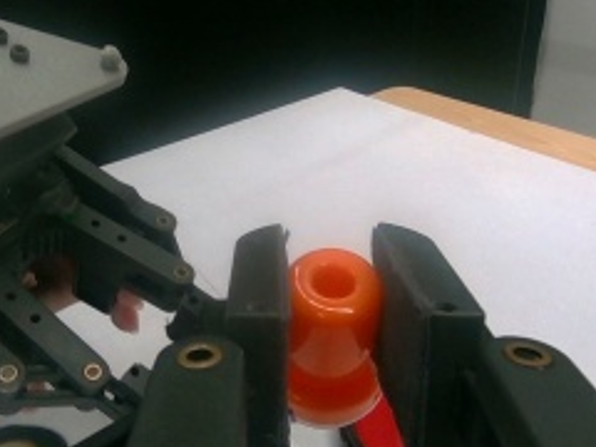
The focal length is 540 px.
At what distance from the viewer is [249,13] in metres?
0.884

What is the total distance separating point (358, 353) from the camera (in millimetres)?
94

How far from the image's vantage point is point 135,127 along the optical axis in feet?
2.368

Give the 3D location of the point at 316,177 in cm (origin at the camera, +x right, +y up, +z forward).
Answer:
(1.5, 3.9, 46.0)

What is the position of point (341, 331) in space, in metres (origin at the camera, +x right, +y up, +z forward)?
(0.007, -0.018, 0.090)

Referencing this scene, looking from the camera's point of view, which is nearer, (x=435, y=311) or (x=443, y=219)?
(x=435, y=311)

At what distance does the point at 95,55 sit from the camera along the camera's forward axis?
0.145 meters

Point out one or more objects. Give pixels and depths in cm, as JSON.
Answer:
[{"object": "small orange plastic bottle", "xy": [331, 336], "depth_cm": 9.0}]

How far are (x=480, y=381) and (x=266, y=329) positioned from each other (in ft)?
0.094

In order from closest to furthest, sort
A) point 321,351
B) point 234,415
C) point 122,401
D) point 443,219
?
1. point 234,415
2. point 321,351
3. point 122,401
4. point 443,219

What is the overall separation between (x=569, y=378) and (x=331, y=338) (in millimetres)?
37

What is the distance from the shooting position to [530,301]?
30.5cm

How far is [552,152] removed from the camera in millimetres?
488

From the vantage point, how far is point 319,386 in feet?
0.309

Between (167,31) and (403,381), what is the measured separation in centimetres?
80.6

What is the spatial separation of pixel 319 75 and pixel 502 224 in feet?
2.266

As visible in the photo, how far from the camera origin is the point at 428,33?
47.43 inches

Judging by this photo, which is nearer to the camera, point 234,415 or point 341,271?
point 234,415
